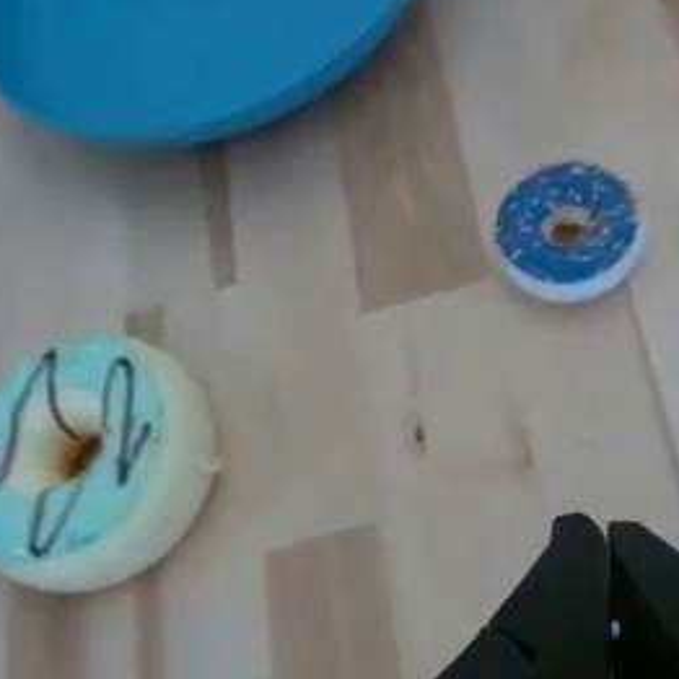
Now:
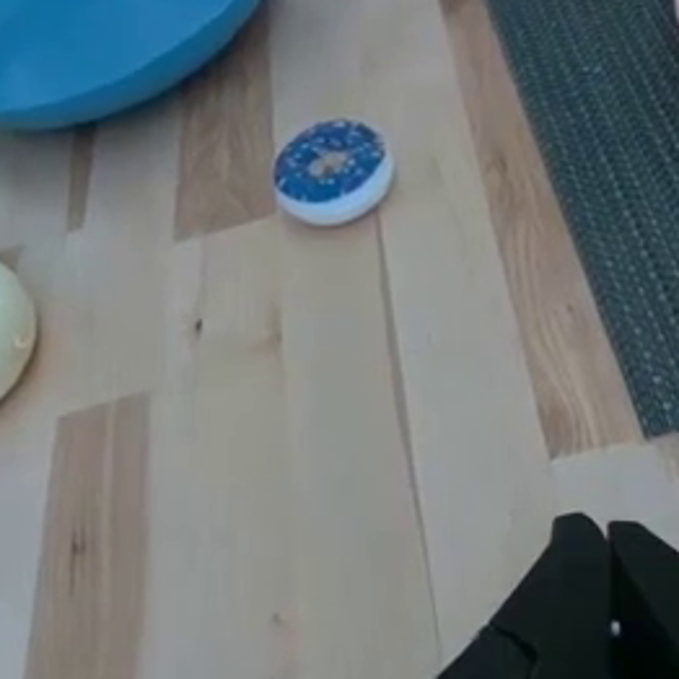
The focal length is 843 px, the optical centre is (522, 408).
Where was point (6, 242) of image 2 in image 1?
[140, 299]
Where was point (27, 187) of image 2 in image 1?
[150, 219]
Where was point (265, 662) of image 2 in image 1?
out of view
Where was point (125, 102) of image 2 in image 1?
[272, 115]
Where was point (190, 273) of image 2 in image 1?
[393, 354]
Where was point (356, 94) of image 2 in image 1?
[559, 104]
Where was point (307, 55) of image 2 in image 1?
[482, 42]
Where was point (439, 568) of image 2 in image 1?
out of view
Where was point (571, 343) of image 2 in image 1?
out of view
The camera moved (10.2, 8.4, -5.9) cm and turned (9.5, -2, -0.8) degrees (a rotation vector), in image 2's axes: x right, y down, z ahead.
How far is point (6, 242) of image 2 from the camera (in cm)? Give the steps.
In image 1: (140, 299)
Lens distortion: small
Corrected for the turn = (140, 299) rotated by (-9.5, 2, 0.8) degrees = (178, 435)
Parallax in y = 435 - 242 = 193 px
Pixels from centre = 435 - 408 = 27 px
Depth = (focal length × move down - pixels from centre × move ahead) / parallax = (843 × 8.4 - 27 × (-5.9)) / 193 = (7081.2 - (-159.3)) / 193 = 7240.5 / 193 = 37.5 cm
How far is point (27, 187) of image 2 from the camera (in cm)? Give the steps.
In image 1: (150, 219)
Lens distortion: small
Corrected for the turn = (150, 219) rotated by (-9.5, 2, 0.8) degrees = (194, 359)
Parallax in y = 359 - 187 = 172 px
Pixels from centre = 359 - 408 = -49 px
Depth = (focal length × move down - pixels from centre × move ahead) / parallax = (843 × 8.4 - (-49) × (-5.9)) / 172 = (7081.2 - 289.1) / 172 = 6792.1 / 172 = 39.5 cm
